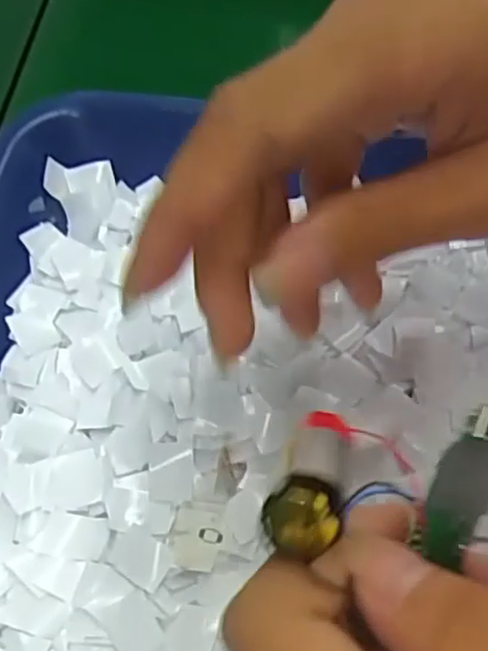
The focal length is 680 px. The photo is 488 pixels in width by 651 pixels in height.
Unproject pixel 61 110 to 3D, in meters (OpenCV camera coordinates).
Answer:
(-0.074, -0.088, 0.303)

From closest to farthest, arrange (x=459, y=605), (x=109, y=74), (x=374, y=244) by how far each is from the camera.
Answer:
1. (x=459, y=605)
2. (x=374, y=244)
3. (x=109, y=74)

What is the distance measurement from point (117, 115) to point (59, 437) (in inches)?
5.59

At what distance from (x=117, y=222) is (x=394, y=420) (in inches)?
5.87

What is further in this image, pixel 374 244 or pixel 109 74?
pixel 109 74

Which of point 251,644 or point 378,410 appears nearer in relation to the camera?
point 251,644

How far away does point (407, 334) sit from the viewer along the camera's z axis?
0.234 metres

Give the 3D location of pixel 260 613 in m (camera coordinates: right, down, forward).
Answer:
(0.003, 0.051, 0.115)

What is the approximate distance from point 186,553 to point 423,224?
0.424 ft

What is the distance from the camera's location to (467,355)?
23.0 centimetres

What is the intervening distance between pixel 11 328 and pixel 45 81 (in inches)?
15.71

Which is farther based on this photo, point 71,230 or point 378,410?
point 71,230

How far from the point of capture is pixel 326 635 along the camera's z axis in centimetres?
11.1

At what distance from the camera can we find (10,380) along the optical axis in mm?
263

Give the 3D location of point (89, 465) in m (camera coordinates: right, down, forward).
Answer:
(-0.053, 0.050, 0.238)

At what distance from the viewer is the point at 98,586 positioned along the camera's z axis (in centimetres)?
21.4

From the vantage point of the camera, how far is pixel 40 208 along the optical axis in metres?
0.298

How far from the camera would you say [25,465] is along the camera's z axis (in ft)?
0.803

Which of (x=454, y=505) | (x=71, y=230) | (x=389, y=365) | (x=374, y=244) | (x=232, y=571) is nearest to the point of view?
(x=454, y=505)

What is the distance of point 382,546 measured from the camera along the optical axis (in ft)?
0.420

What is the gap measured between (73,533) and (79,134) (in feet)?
0.559

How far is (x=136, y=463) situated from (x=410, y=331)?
0.106 m

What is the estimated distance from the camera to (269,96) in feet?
0.463
